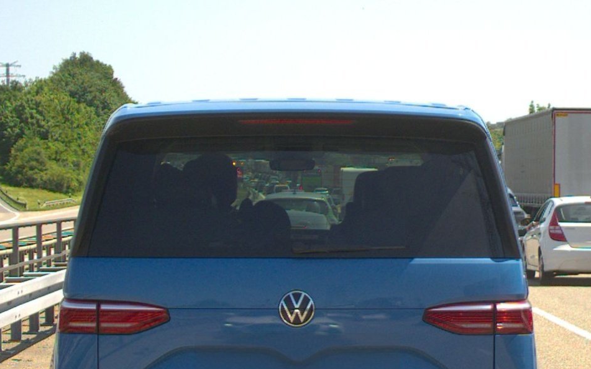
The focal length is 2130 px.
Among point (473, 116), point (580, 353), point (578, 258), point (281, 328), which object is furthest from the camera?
point (578, 258)

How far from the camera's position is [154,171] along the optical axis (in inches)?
309

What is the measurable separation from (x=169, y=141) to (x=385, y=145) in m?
0.79

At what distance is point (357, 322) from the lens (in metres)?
7.67

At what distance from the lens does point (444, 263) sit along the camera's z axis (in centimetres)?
776

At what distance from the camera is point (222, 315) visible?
25.3 ft

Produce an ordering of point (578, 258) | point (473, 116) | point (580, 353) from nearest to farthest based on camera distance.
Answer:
point (473, 116), point (580, 353), point (578, 258)

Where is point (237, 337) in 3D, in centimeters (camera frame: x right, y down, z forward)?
(-21, 55, 770)

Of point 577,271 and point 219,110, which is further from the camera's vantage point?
point 577,271

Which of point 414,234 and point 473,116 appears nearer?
point 414,234

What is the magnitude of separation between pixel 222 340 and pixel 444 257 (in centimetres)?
87

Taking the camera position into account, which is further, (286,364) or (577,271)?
(577,271)

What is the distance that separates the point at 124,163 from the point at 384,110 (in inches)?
43.9

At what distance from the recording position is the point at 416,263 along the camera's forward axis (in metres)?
7.69

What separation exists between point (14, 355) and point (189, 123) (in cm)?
1100

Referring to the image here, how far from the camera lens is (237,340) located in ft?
25.0

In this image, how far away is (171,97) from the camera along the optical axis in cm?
784

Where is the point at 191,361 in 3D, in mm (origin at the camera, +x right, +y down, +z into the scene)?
(-379, 640, 7754)

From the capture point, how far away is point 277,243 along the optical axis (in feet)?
26.9

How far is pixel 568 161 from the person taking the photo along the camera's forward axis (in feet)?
200

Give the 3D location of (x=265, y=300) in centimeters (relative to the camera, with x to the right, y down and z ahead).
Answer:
(-11, 42, 771)

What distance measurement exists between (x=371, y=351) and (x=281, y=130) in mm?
864

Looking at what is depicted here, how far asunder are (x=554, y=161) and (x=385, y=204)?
57989 millimetres
